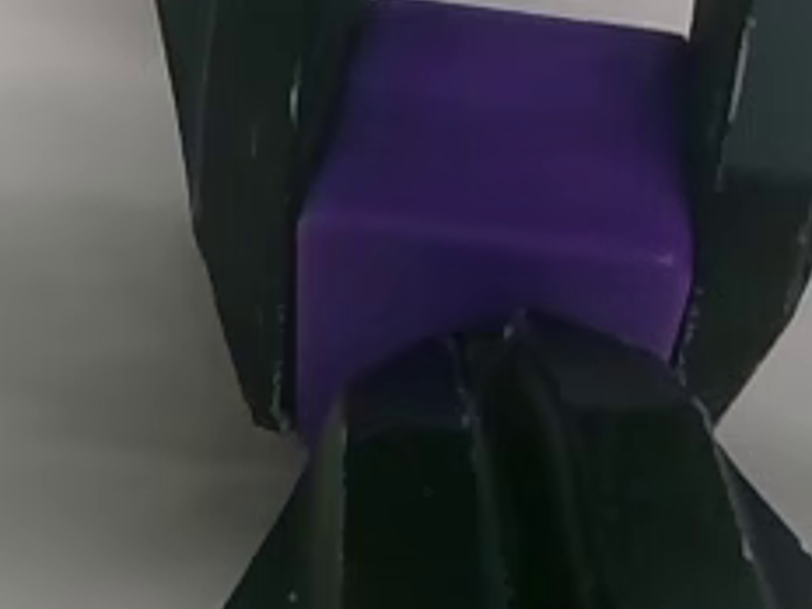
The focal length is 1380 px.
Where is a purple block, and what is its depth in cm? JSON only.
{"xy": [498, 176], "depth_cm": 9.7}
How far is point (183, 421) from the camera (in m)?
0.117
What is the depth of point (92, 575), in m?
0.106
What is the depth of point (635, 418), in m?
0.077
